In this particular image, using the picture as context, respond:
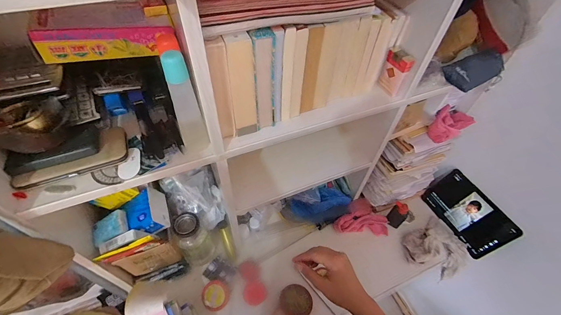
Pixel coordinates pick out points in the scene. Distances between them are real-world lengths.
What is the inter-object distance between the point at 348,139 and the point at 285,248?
376 mm

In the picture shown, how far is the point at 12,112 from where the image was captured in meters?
0.380

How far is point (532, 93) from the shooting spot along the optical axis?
0.549m

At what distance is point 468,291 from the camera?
100.6cm

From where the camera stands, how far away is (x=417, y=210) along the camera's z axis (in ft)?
3.074

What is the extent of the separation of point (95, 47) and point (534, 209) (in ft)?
3.642

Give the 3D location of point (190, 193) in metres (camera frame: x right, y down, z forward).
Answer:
(-0.224, 0.089, 0.660)

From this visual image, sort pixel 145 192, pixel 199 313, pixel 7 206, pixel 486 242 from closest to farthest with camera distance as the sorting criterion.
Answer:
pixel 7 206
pixel 145 192
pixel 199 313
pixel 486 242

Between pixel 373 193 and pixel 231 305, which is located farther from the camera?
pixel 373 193

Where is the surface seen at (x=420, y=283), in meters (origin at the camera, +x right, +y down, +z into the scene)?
(0.592, 0.536, 1.124)

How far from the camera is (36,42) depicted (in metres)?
0.400

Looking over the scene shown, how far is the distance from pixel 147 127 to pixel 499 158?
889 mm

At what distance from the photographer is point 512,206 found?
79.2cm

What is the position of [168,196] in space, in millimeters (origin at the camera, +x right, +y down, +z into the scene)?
(-288, 101, 682)

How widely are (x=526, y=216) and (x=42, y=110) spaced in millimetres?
1157

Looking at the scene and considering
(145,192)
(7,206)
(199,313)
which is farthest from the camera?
(199,313)

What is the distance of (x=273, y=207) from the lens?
2.656 ft

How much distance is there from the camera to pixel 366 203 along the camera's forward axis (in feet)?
2.992

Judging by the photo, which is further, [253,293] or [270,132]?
[253,293]

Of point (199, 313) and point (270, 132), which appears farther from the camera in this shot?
point (199, 313)

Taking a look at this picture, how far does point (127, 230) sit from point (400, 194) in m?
0.776

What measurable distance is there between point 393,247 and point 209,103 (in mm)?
738

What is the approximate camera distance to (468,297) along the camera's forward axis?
1.008m
